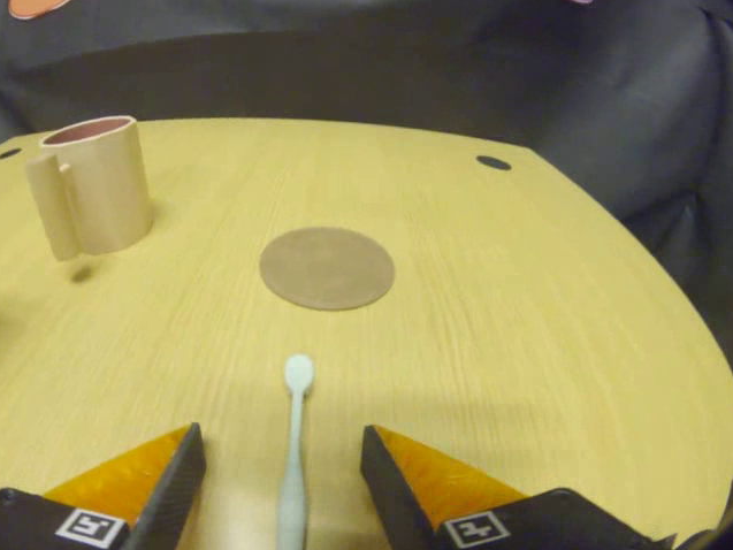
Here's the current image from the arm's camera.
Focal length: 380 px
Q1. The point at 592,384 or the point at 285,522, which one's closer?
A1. the point at 285,522

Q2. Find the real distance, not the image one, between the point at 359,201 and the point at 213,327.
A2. 202 millimetres

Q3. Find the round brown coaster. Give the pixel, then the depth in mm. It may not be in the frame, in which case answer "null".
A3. 326,268, 244 millimetres

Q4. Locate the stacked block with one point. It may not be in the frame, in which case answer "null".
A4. null

